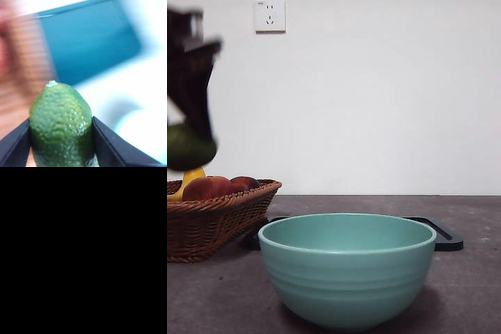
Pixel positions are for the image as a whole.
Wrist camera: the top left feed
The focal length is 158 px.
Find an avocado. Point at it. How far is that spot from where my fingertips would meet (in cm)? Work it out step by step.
Where the fingertips would meet: at (63, 121), depth: about 12.3 cm
Avocado: at (60, 125), depth: about 9.4 cm
Ahead = object depth - fingertip depth = 9.4 - 12.3 = -2.9 cm
Right of the fingertips: about -0.2 cm
Down from the fingertips: about -0.4 cm
Total distance = sqrt(ahead^2 + right^2 + down^2) = sqrt((-2.9)^2 + (-0.2)^2 + (-0.4)^2) = 2.9 cm
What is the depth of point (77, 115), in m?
0.098
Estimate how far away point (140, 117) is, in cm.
31.4
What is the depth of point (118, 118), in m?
0.301
